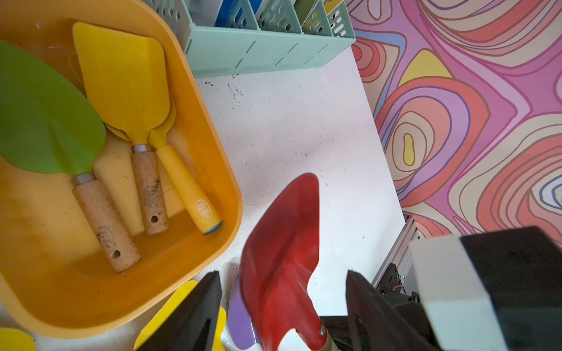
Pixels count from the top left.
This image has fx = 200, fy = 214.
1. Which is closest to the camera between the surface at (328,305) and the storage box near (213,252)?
the storage box near (213,252)
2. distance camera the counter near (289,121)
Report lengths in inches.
about 14.4 inches
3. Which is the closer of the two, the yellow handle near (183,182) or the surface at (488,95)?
the yellow handle near (183,182)
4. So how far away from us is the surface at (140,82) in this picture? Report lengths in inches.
about 7.8 inches
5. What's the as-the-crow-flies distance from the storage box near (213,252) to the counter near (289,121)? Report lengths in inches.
about 9.9 inches
